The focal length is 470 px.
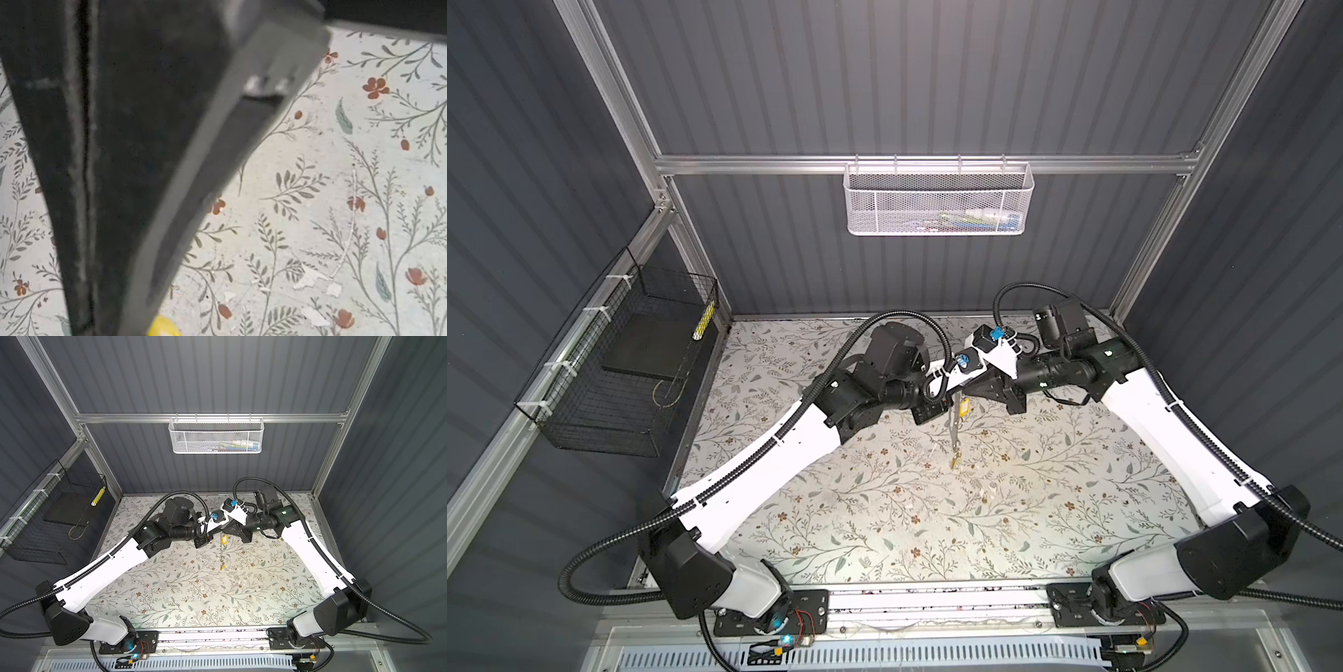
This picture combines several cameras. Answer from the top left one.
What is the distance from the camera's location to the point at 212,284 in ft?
1.30

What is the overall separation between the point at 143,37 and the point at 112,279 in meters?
0.04

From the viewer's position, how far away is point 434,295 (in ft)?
1.30

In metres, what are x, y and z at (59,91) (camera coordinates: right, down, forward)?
(-0.026, -0.011, 0.071)

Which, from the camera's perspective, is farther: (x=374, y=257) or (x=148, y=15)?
(x=374, y=257)

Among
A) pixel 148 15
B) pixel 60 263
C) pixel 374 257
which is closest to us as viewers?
pixel 148 15

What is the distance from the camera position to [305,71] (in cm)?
10.2

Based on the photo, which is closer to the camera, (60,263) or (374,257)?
(60,263)

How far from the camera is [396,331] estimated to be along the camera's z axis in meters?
0.39

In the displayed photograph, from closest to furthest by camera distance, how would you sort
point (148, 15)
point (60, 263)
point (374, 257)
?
point (148, 15), point (60, 263), point (374, 257)

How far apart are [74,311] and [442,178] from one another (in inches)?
14.95

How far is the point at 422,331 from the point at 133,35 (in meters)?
0.37

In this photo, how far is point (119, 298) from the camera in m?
0.09

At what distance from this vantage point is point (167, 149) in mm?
67

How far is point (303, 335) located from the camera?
0.39m

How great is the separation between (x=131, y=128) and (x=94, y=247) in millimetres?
26

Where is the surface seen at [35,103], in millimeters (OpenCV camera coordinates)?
(-31, -10, 73)

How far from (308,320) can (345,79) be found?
192 mm

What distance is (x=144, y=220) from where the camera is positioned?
75 mm

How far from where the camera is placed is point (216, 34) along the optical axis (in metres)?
0.06

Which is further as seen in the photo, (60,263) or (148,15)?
(60,263)

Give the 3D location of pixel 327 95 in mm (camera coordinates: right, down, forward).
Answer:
(82, -61, 454)

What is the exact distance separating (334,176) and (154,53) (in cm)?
37.9
